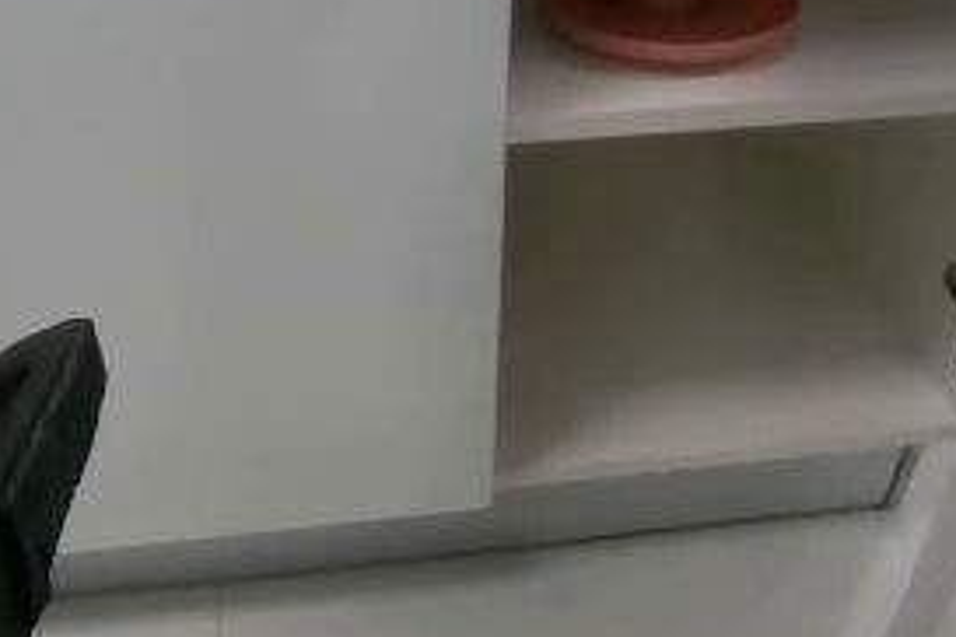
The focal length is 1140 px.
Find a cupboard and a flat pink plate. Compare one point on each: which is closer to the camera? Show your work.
Cupboard: at (817, 197), depth: about 105.5 cm
Flat pink plate: at (670, 29), depth: about 71.1 cm
Comparison: 71.1 < 105.5
Closer to the camera: flat pink plate
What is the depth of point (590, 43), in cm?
71.1
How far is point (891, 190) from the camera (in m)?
0.939
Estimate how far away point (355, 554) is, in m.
0.910
